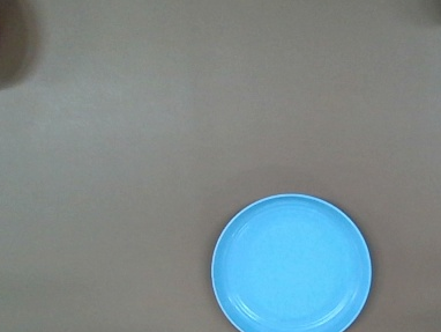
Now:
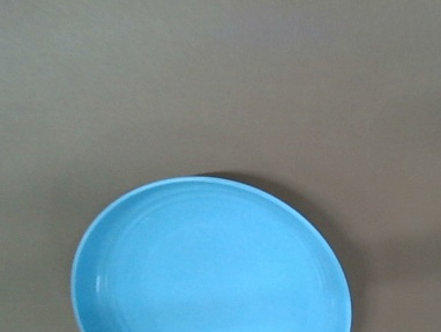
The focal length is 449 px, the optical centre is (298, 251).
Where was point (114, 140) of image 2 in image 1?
[253, 177]
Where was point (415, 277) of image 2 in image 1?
[404, 269]
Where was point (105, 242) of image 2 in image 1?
[238, 230]
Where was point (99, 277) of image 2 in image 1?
[229, 251]
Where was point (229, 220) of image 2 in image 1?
[308, 225]
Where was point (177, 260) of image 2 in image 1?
[274, 246]
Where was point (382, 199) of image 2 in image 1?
[390, 223]
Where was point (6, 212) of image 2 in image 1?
[179, 210]
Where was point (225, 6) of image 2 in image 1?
[324, 120]
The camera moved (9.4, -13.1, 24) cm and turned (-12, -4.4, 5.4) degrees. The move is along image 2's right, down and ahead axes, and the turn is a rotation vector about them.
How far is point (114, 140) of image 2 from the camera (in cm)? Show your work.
Same point in image 1: (253, 177)
Lens distortion: small
Without the rotation = (253, 177) rotated by (12, 4.4, -5.4) degrees = (274, 80)
Shift in x = 274 - 114 = 160 px
Pixels from centre = 274 - 298 = -24 px
Depth = (focal length * move right - pixels from centre * move ahead) / shift = (449 * 9.4 - (-24) * 24) / 160 = (4220.6 - (-576)) / 160 = 4796.6 / 160 = 30.0 cm
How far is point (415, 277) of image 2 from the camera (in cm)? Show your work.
Same point in image 1: (404, 269)
Lens distortion: small
Without the rotation = (404, 269) rotated by (12, 4.4, -5.4) degrees = (440, 161)
Shift in y = 161 - 277 = -116 px
Pixels from centre = 161 - 251 = -90 px
Depth = (focal length * move down - pixels from centre * move ahead) / shift = (449 * (-13.1) - (-90) * 24) / (-116) = (-5881.9 - (-2160)) / (-116) = -3721.9 / (-116) = 32.1 cm
